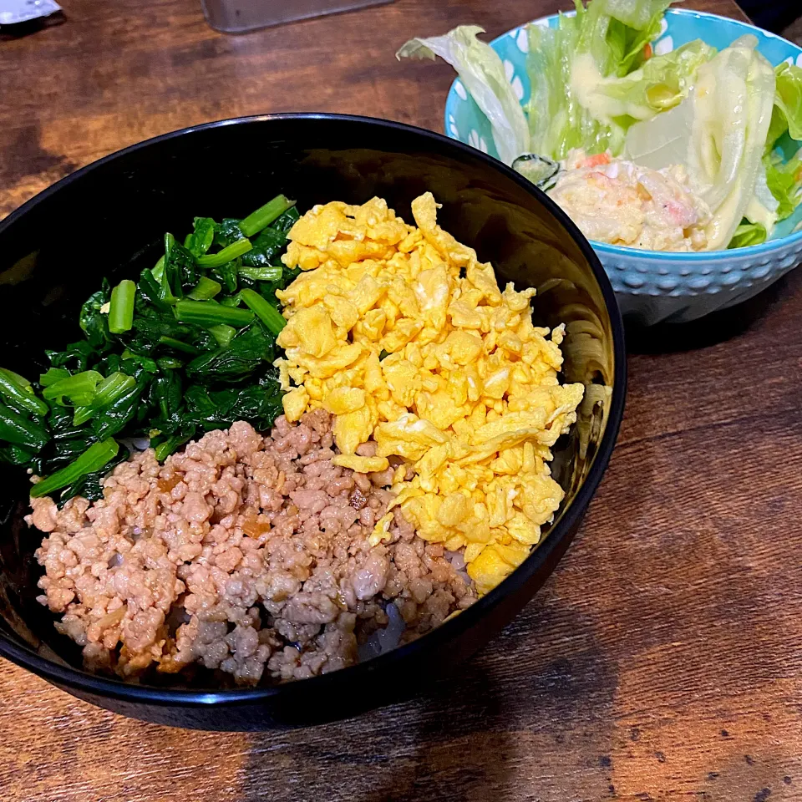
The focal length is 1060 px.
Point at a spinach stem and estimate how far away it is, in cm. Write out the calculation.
Location: (78, 467)
Opposite edges: (32, 495), (118, 444)
Apparent size = sqrt((118 - 32)**2 + (495 - 444)**2) = 100 px
True size ~ 2.6 cm
Distance from the camera = focal length * true size / apparent size = 1060 * 2.6 / 100 = 27.6 cm
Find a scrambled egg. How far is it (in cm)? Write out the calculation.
Location: (427, 377)
Opposite edges: (320, 206), (530, 547)
Apparent size = sqrt((530 - 320)**2 + (547 - 206)**2) = 400 px
True size ~ 10.5 cm
Distance from the camera = focal length * true size / apparent size = 1060 * 10.5 / 400 = 27.8 cm
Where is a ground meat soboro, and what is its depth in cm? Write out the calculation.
Location: (236, 560)
Opposite edges: (39, 560), (464, 574)
Apparent size = sqrt((464 - 39)**2 + (574 - 560)**2) = 425 px
True size ~ 10.3 cm
Distance from the camera = focal length * true size / apparent size = 1060 * 10.3 / 425 = 25.7 cm
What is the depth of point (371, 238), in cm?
29.5
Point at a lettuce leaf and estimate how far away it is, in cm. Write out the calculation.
Location: (717, 137)
Opposite edges: (708, 249), (733, 42)
Apparent size = sqrt((733 - 708)**2 + (249 - 42)**2) = 209 px
True size ~ 6.3 cm
Distance from the camera = focal length * true size / apparent size = 1060 * 6.3 / 209 = 32.0 cm
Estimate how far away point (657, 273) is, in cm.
28.7
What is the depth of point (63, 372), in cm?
28.5
